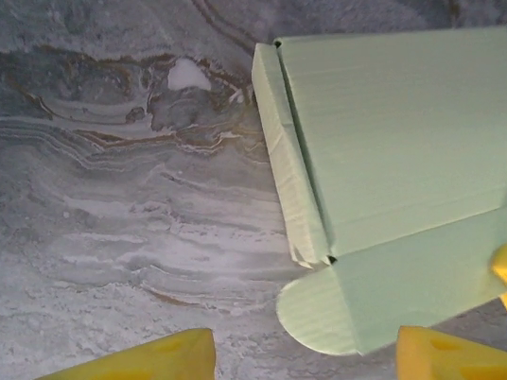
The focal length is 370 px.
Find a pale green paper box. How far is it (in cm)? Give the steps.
Pixel: (409, 142)
Endpoints: (409, 32), (440, 320)
Apparent size = sqrt((440 - 409)^2 + (320 - 32)^2) = 290 px
Actual size: about 14.4 cm
Distance from the camera = focal length * actual size / apparent size = 370 * 14.4 / 290 = 18.4 cm
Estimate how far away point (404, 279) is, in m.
0.166
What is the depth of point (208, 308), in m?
0.179
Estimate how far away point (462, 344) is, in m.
0.078
